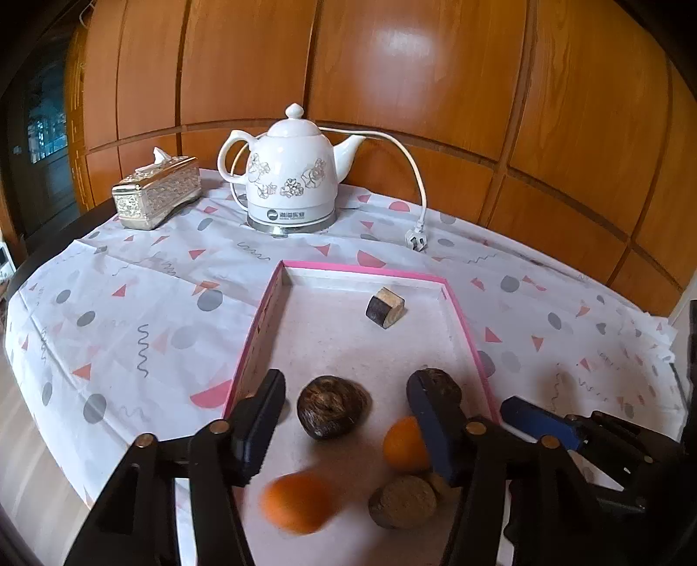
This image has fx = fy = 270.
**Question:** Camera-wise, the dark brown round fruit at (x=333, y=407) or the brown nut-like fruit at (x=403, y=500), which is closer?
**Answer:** Between the dark brown round fruit at (x=333, y=407) and the brown nut-like fruit at (x=403, y=500), the one that comes first in depth is the brown nut-like fruit.

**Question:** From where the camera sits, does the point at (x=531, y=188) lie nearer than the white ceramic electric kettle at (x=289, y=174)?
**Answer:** no

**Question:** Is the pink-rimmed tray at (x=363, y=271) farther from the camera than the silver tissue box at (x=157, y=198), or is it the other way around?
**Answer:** When the pink-rimmed tray at (x=363, y=271) and the silver tissue box at (x=157, y=198) are compared by camera distance, the farther is the silver tissue box.

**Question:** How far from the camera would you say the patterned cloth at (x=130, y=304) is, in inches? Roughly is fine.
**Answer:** The camera is separated from the patterned cloth at (x=130, y=304) by 9 inches.

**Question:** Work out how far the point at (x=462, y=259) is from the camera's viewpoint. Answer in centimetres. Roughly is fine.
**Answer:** From the lens, the point at (x=462, y=259) is about 39 centimetres away.

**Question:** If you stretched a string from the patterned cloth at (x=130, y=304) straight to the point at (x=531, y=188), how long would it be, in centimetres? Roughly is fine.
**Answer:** The distance separating the patterned cloth at (x=130, y=304) and the point at (x=531, y=188) is roughly 65 centimetres.

